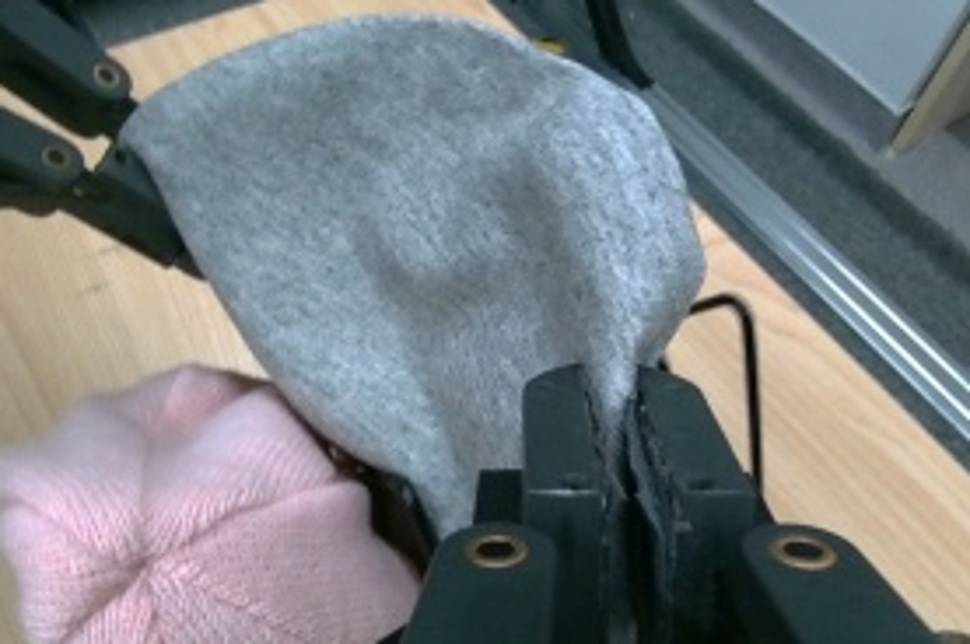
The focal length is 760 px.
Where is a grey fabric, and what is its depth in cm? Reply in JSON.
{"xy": [421, 183], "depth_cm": 14.6}
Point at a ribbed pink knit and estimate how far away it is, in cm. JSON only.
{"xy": [194, 547], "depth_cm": 12.6}
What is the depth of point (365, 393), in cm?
14.7
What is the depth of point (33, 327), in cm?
35.8
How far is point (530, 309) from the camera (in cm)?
13.1
